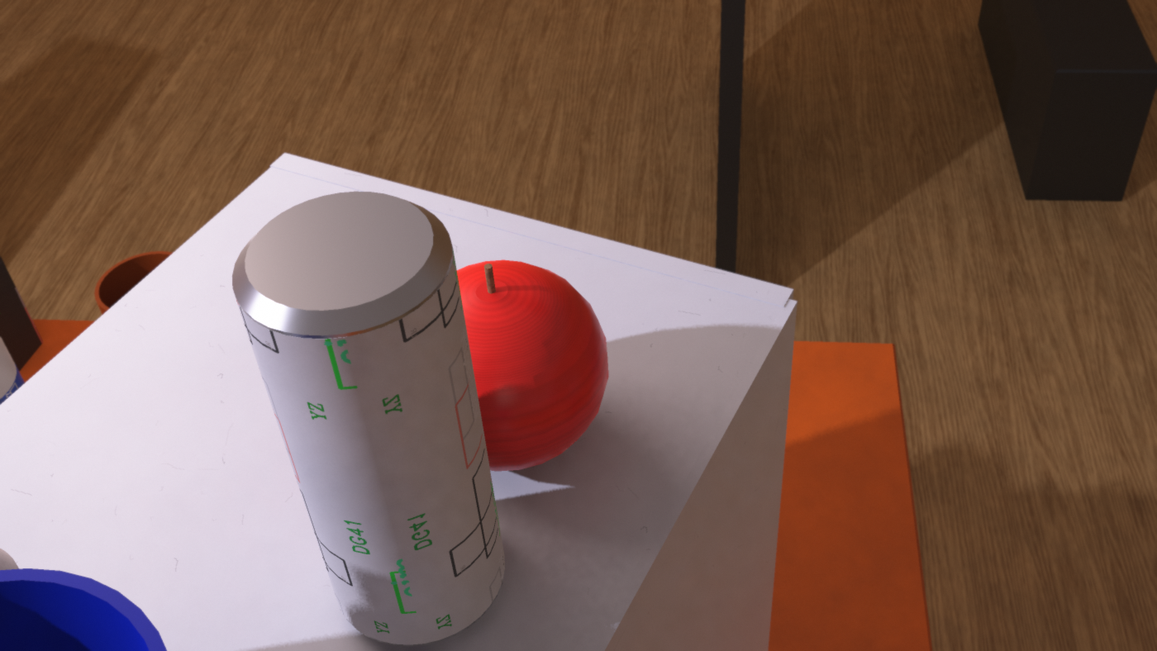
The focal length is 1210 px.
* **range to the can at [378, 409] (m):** 0.289
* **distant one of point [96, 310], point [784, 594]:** point [96, 310]
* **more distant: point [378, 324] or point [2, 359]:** point [2, 359]
